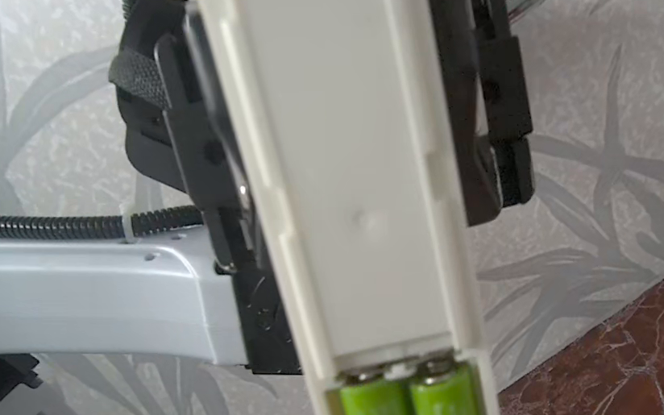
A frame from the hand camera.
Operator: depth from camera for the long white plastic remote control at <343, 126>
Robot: approx. 7.8 cm
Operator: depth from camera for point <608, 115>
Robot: approx. 61.4 cm
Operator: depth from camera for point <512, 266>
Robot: approx. 66.1 cm
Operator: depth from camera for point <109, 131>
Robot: approx. 66.5 cm
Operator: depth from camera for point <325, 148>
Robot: approx. 7.9 cm
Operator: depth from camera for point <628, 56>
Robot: approx. 60.0 cm
